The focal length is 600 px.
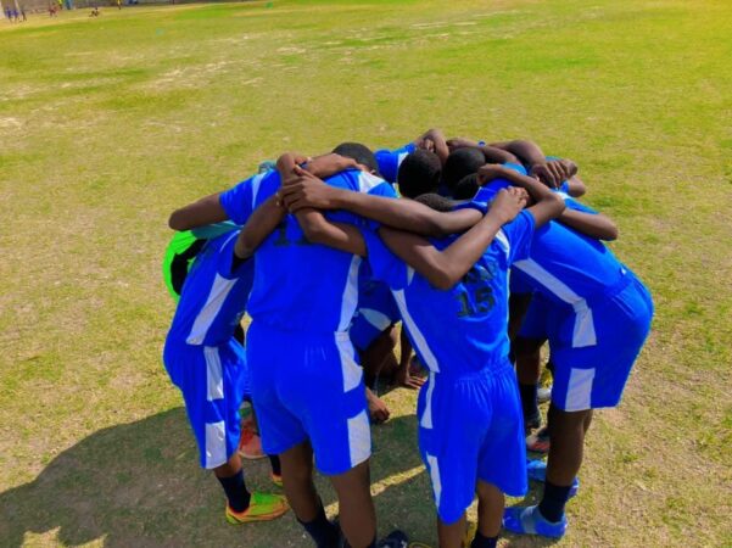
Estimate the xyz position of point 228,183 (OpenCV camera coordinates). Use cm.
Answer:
(-179, -118, 777)

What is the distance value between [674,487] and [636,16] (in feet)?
65.6

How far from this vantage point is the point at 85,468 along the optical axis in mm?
3602

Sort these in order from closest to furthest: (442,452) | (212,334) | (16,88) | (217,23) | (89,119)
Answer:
(442,452)
(212,334)
(89,119)
(16,88)
(217,23)

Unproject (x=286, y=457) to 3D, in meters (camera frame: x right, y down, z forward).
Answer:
(-0.35, 0.80, 2.61)

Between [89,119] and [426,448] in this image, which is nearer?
[426,448]

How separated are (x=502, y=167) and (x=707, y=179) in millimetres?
5434

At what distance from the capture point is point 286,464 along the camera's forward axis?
263 centimetres

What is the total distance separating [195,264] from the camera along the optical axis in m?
2.85

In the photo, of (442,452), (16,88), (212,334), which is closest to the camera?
(442,452)

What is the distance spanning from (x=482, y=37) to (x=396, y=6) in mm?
10949

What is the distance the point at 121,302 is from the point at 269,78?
388 inches

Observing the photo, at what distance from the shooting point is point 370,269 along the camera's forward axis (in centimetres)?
243

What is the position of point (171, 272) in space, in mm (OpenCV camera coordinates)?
(-1038, -10, 3178)

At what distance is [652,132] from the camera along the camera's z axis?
28.4 ft

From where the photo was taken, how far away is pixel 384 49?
16.5m

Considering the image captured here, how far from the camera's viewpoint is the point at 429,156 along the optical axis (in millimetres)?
3172

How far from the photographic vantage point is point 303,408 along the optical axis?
7.75 feet

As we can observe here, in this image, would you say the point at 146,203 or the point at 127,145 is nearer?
the point at 146,203

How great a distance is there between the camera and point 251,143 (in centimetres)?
924

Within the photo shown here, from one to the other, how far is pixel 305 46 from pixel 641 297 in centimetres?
1698

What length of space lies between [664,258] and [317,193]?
4.23 metres

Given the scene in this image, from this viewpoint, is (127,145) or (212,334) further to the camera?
(127,145)
